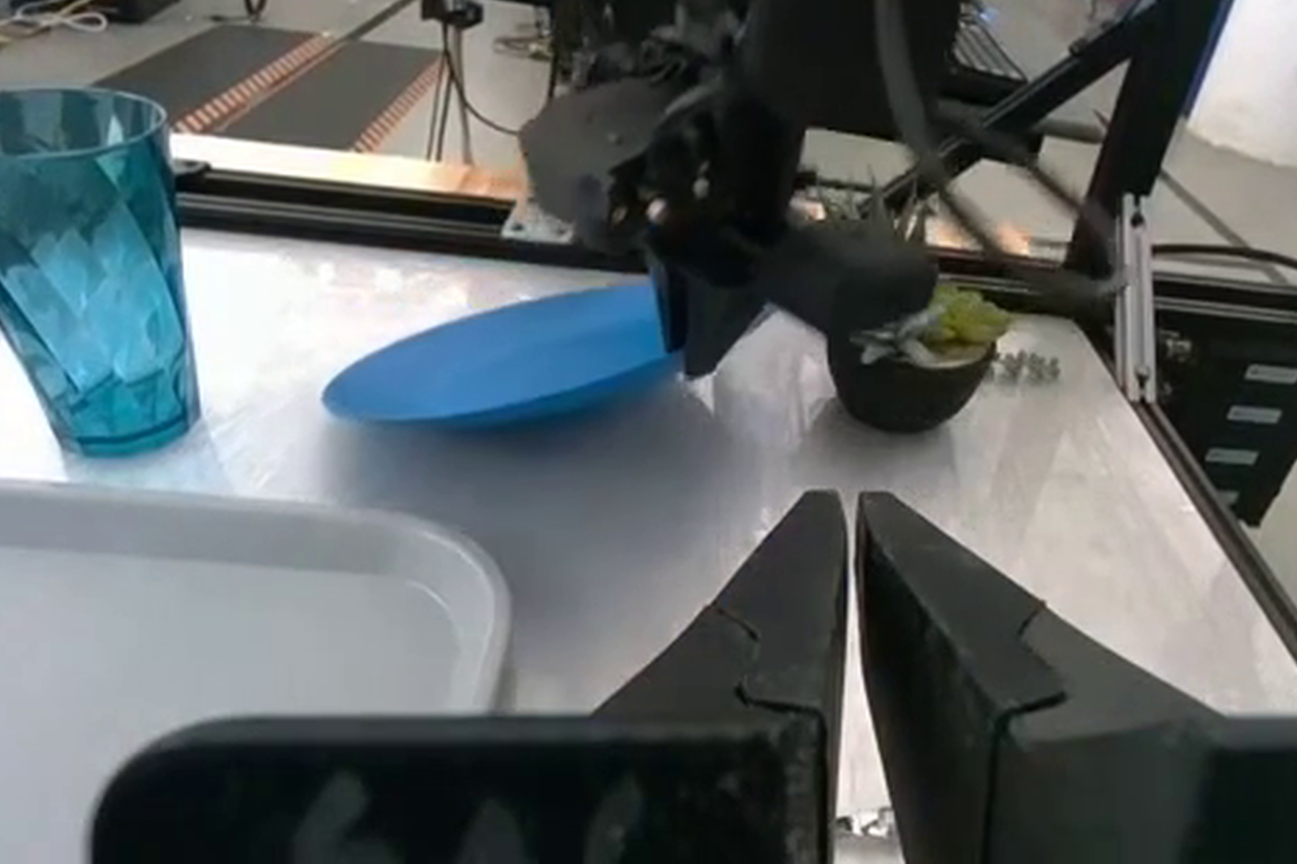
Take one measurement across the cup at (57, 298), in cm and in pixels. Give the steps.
Physical size ≈ 17.0 cm
Endpoints: (29, 90), (79, 451)
Size in the image = √((79 - 29)² + (451 - 90)²) = 364 px
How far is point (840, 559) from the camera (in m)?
0.085
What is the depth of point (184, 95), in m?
3.245
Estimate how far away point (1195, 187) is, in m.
3.585
